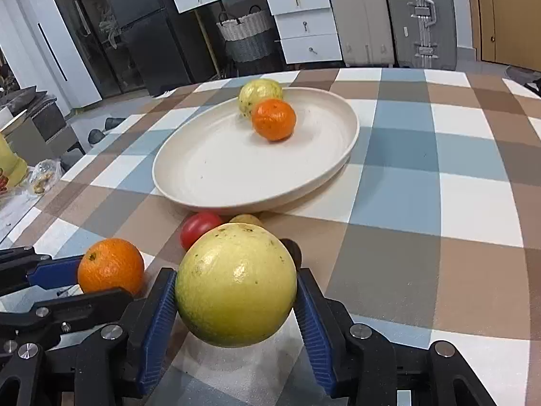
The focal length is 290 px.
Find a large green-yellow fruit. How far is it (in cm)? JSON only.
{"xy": [235, 282], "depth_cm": 9.5}
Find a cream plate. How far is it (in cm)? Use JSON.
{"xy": [214, 163], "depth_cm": 31.7}
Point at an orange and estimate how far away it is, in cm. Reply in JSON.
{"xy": [113, 262], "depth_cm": 14.4}
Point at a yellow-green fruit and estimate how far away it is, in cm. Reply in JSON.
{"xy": [262, 89], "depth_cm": 31.9}
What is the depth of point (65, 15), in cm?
231.1
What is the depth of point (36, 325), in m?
0.084
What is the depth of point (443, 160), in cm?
21.7
